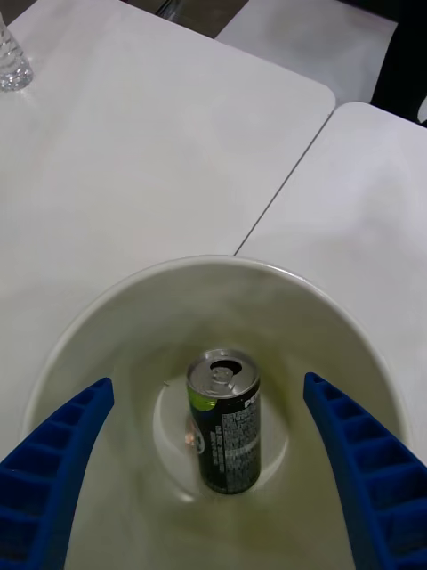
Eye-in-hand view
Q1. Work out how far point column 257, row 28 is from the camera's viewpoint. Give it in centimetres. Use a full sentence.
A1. In this image, the depth of point column 257, row 28 is roughly 123.9 centimetres.

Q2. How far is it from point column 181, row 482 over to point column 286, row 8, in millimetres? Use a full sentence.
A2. Point column 286, row 8 lies at a distance from point column 181, row 482 of about 1545 millimetres.

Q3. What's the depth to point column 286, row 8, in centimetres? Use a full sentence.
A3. Measured from the camera, point column 286, row 8 is 126.3 centimetres away.

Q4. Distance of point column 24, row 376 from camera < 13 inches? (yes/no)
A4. no

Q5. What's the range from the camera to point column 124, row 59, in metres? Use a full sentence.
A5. In this image, the depth of point column 124, row 59 is roughly 0.591 metres.

